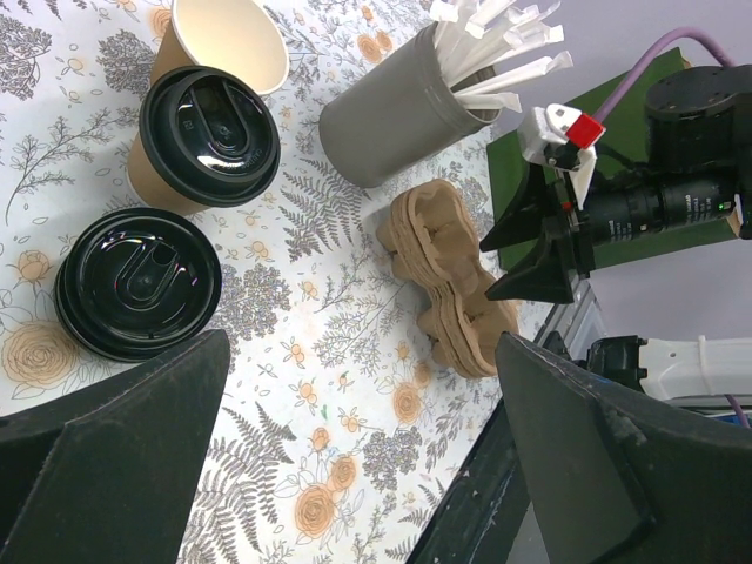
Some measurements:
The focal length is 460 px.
From the fingertips, the distance to the black lid at [139, 279] comes to 201mm.
